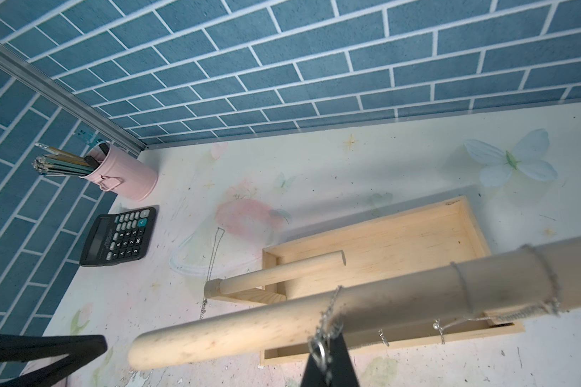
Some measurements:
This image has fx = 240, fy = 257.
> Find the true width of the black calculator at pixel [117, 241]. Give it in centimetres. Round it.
16
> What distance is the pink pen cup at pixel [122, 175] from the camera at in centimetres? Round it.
55
